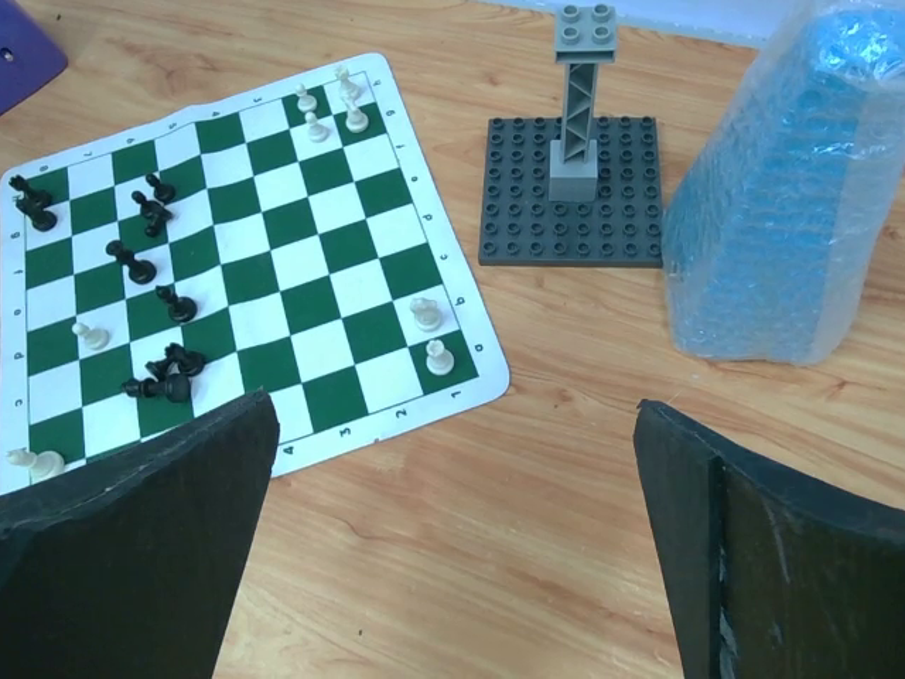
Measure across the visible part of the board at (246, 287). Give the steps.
Actual size ~ 33.4 cm
Edge pixels: (1, 372), (447, 218)
Size in the image = sqrt((447 - 1)**2 + (372 - 218)**2) = 472 px
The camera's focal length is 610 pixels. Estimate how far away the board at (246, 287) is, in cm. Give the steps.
Distance from the camera = focal length * actual size / size in the image = 610 * 33.4 / 472 = 43.2 cm
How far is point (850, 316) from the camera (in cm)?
33.6
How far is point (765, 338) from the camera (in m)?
0.353
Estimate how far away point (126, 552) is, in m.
0.086
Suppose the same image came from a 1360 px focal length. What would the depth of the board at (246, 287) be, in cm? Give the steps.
Distance from the camera = focal length * actual size / size in the image = 1360 * 33.4 / 472 = 96.2 cm
